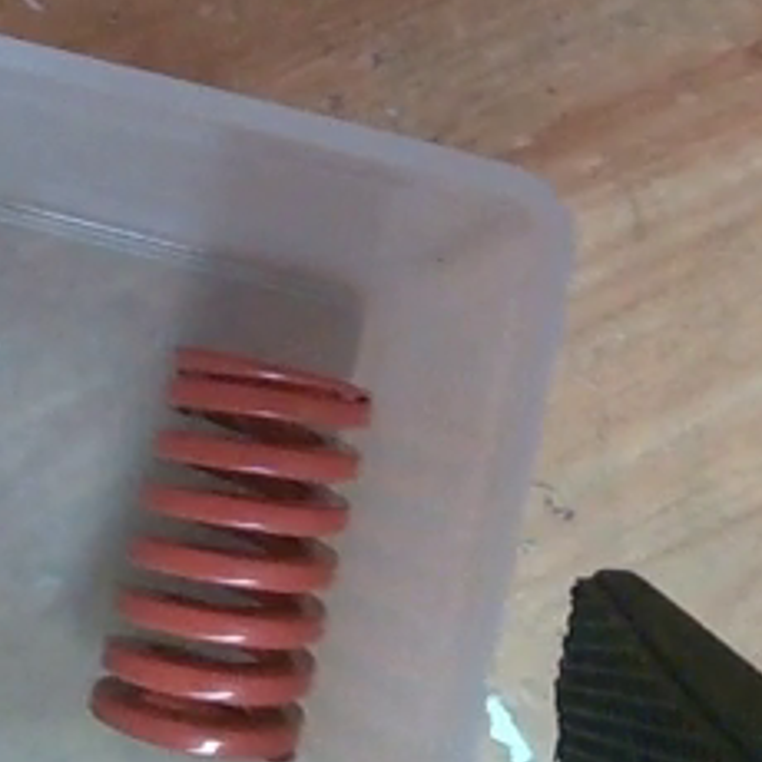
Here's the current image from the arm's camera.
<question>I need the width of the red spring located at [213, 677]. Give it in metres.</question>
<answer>0.026 metres wide.</answer>
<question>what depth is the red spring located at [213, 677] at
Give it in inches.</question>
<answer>Roughly 6.5 inches.</answer>
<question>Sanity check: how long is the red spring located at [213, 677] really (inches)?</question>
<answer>Roughly 2.0 inches.</answer>
